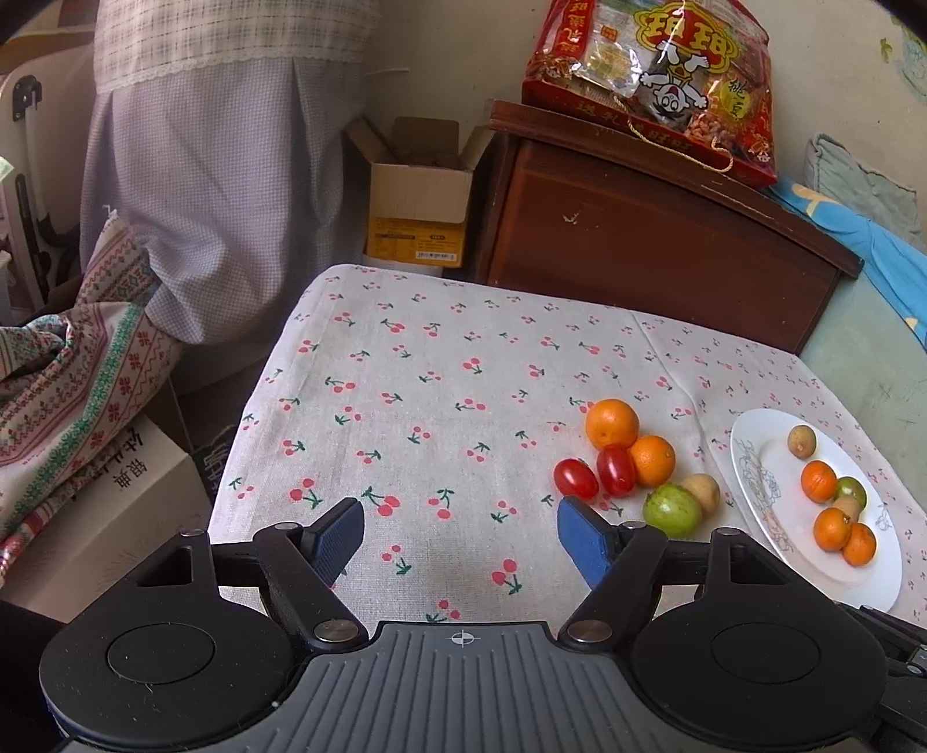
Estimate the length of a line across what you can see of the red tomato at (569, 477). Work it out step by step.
True size ≈ 2.4 cm
Edge pixels: (553, 473), (598, 484)
Apparent size = √((598 − 553)² + (484 − 473)²) = 46 px
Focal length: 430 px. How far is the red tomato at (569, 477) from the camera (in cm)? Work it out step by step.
Distance from the camera = focal length × true size ÷ apparent size = 430 × 2.4 ÷ 46 = 22.4 cm
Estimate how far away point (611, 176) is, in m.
0.35
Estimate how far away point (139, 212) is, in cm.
33.2
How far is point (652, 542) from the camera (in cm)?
8.9
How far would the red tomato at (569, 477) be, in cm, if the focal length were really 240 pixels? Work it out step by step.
Distance from the camera = focal length × true size ÷ apparent size = 240 × 2.4 ÷ 46 = 12.5 cm
